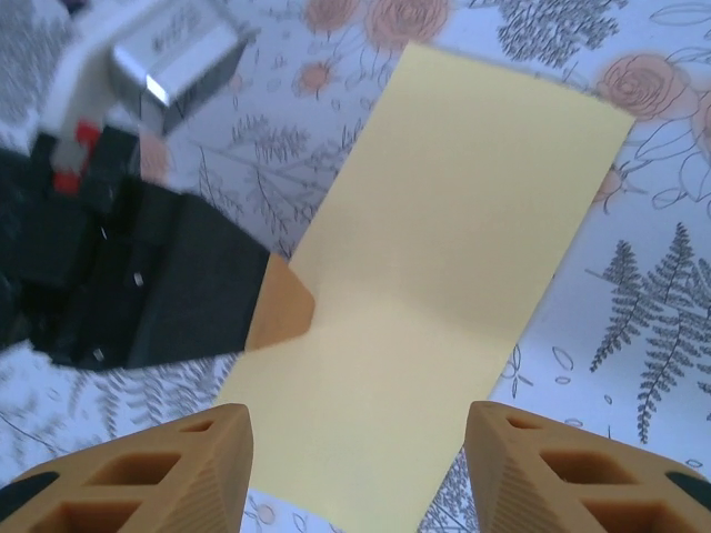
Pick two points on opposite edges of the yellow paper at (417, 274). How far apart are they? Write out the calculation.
Actual size ~ 21.3 cm
Edges: (294, 504), (525, 75)
Apparent size = sqrt((525 - 294)**2 + (504 - 75)**2) = 487 px
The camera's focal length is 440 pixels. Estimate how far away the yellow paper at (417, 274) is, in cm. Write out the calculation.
Depth = focal length * actual size / apparent size = 440 * 21.3 / 487 = 19.2 cm
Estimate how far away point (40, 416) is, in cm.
26.5
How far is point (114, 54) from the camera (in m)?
0.14
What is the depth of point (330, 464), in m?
0.19
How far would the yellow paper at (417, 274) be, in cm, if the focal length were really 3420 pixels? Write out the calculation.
Depth = focal length * actual size / apparent size = 3420 * 21.3 / 487 = 149.6 cm
